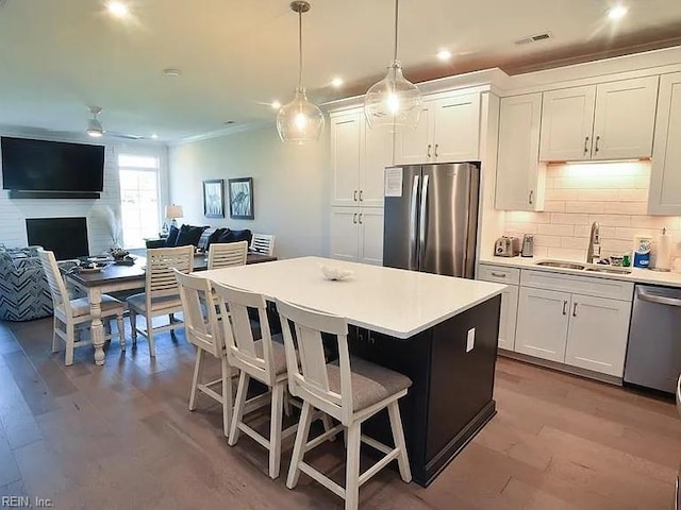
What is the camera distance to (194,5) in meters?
2.52

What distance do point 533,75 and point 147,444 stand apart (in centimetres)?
396

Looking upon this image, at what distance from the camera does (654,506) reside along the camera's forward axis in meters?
1.93

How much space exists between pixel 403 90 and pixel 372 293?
121cm

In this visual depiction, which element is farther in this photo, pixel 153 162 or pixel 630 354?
pixel 153 162

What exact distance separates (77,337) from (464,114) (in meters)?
4.31

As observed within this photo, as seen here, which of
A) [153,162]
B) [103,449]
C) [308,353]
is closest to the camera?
[308,353]

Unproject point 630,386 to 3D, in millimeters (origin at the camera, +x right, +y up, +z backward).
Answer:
(2239, -1015, -3119)

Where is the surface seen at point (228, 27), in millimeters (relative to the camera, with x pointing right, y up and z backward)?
(-789, 1604, -2838)

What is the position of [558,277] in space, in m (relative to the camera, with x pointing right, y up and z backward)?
(1.77, -0.19, -3.29)

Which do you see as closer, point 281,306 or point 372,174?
point 281,306

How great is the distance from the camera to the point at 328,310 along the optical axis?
6.32 feet

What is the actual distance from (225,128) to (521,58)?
4825mm

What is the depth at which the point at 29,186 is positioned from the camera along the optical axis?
6.98 meters

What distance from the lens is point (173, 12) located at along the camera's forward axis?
2607mm

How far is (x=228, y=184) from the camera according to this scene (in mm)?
7043

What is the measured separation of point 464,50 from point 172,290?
3.35 m

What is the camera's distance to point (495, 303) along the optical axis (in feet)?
8.39

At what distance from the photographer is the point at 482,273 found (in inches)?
144

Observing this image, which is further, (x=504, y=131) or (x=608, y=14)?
(x=504, y=131)

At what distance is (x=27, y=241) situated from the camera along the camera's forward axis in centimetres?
721

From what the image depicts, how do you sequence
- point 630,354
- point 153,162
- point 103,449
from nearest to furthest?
1. point 103,449
2. point 630,354
3. point 153,162

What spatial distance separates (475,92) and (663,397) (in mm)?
2781
